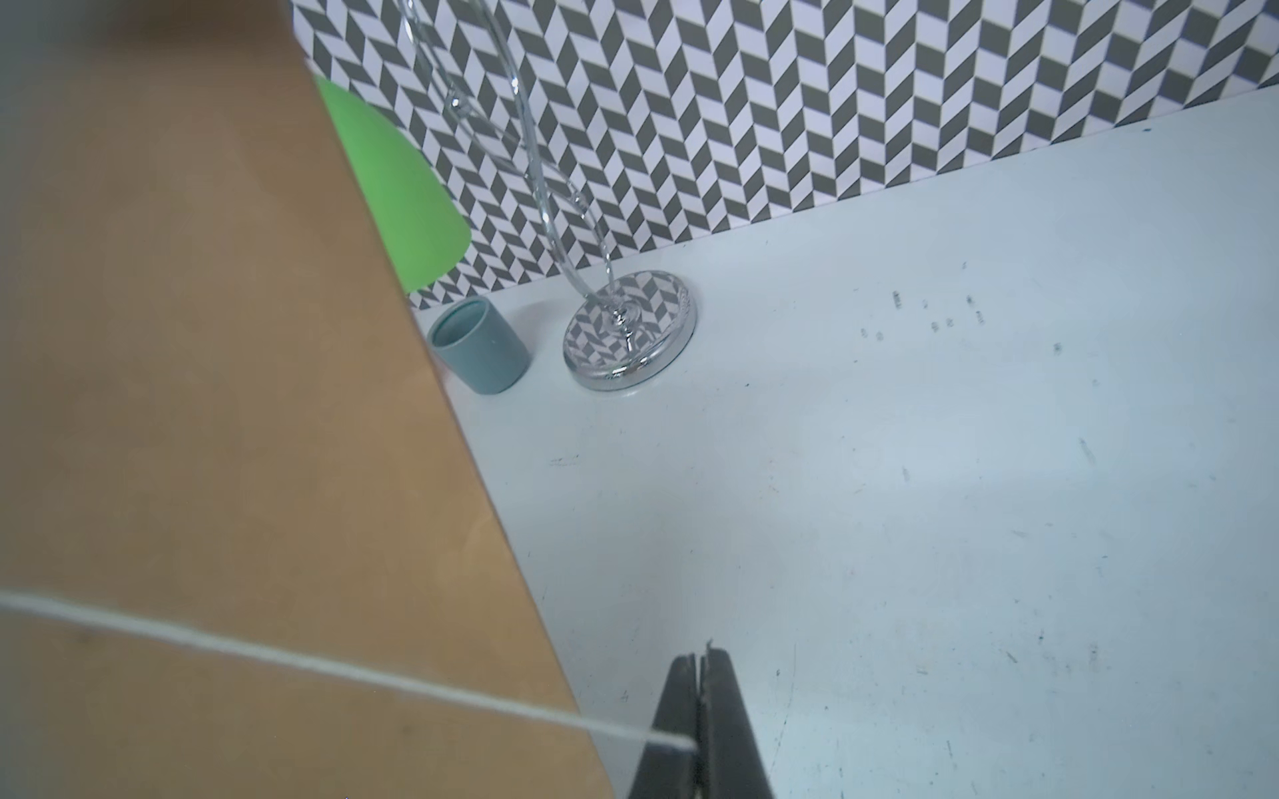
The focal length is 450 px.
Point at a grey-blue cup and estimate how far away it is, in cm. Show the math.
Location: (473, 339)
Edges: (447, 310), (513, 383)
Size in the image = sqrt((513 - 447)^2 + (383 - 310)^2) = 98 px
Actual size ≈ 9.8 cm
Depth = focal length * actual size / size in the image = 450 * 9.8 / 98 = 45.0 cm
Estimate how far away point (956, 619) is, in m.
0.236
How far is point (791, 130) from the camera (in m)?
0.442
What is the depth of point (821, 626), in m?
0.255
